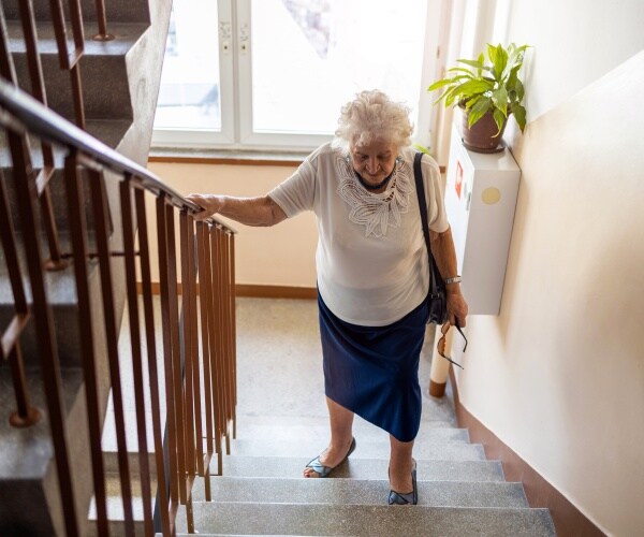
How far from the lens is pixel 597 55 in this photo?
2.01 metres

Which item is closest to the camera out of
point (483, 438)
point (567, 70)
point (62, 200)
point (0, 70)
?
point (0, 70)

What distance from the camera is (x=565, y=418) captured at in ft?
7.28

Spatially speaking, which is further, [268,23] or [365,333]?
[268,23]

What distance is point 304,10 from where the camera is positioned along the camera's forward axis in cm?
409

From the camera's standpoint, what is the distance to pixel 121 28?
6.81ft

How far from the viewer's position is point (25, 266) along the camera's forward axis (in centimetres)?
160

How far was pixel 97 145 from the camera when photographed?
111 cm

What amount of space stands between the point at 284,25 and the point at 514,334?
92.9 inches

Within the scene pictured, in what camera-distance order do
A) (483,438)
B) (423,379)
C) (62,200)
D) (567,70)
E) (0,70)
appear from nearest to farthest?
1. (0,70)
2. (62,200)
3. (567,70)
4. (483,438)
5. (423,379)

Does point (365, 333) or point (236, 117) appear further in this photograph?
point (236, 117)

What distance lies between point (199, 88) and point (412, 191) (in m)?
2.51

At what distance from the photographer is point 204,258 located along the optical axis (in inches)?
85.1

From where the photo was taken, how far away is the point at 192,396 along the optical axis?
2098 millimetres

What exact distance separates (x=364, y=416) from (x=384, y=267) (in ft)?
2.11

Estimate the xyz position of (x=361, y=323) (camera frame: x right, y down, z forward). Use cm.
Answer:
(13, 18, 238)

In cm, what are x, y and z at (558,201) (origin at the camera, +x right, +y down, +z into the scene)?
(76, -22, 230)

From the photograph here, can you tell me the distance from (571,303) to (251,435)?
1775mm

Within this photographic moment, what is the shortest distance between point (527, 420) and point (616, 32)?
1.37m

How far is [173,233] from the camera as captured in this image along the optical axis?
5.58ft

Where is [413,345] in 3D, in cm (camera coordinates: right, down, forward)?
(31, 26, 243)

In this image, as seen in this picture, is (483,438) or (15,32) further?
(483,438)

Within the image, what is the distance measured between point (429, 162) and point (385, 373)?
74 cm
